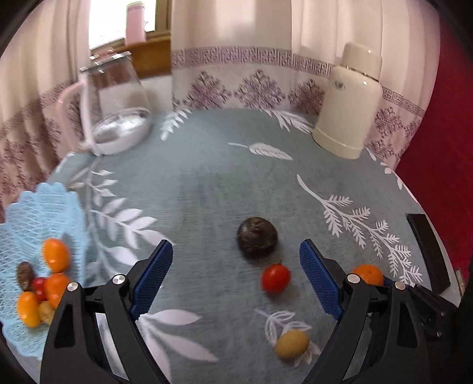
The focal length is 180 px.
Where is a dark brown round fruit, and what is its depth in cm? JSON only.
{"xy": [257, 236], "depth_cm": 16.8}
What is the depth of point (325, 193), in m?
0.243
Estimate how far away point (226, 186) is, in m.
0.241
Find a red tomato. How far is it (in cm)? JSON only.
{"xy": [276, 276], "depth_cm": 14.0}
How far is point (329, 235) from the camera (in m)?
0.194
